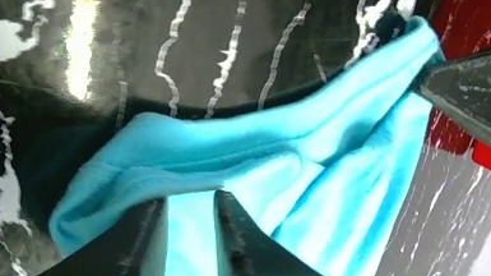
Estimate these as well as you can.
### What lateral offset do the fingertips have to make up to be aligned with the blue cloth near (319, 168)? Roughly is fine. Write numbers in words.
Right: five centimetres

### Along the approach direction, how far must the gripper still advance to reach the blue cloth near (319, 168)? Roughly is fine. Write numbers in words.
Four centimetres

